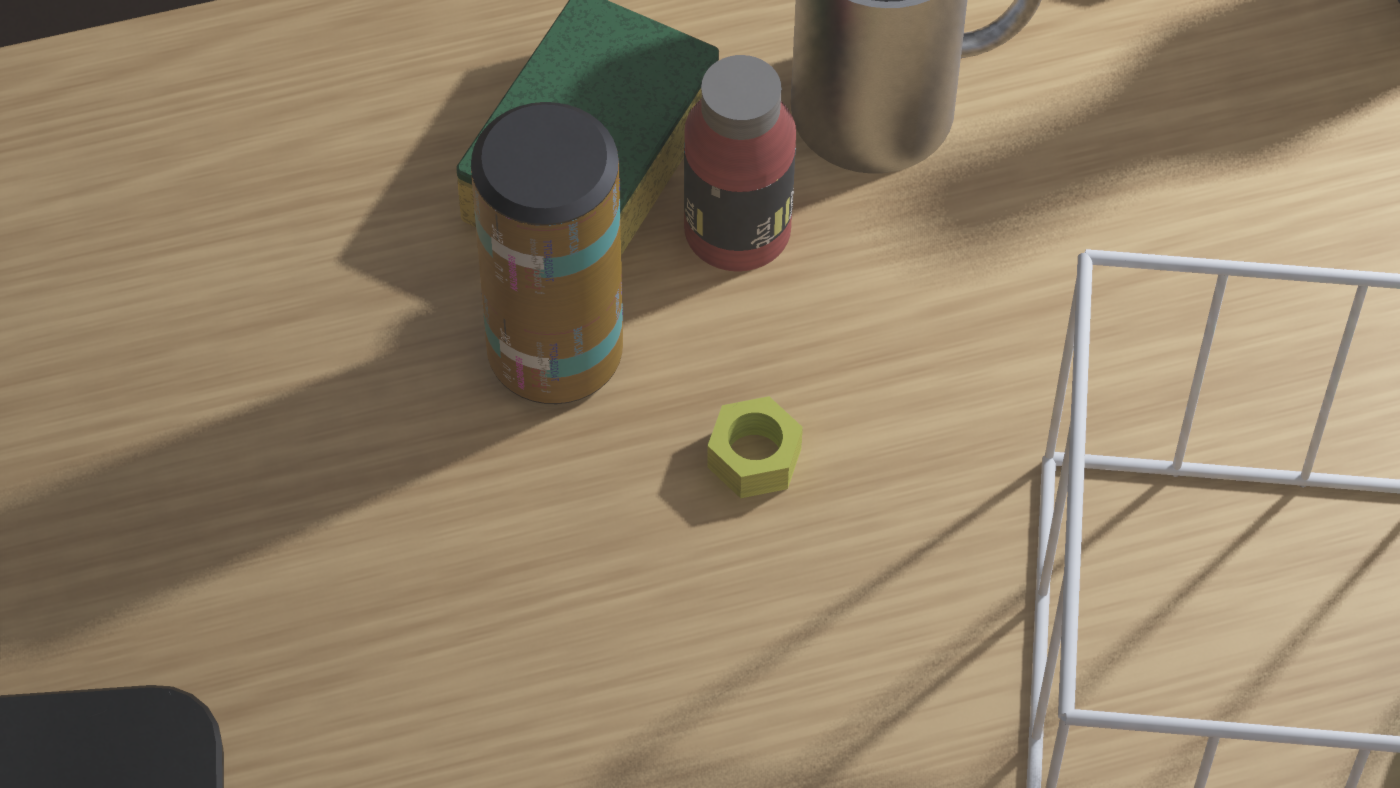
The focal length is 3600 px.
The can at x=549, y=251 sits 4.2 feet from the camera.
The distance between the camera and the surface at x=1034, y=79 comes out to 4.8 feet.
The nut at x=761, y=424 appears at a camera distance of 4.5 feet.
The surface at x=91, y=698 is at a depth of 4.3 feet.
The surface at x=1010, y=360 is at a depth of 4.6 feet.
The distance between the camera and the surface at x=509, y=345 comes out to 4.5 feet.
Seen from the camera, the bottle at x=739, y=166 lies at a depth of 4.5 feet.
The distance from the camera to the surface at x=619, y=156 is 4.6 feet.
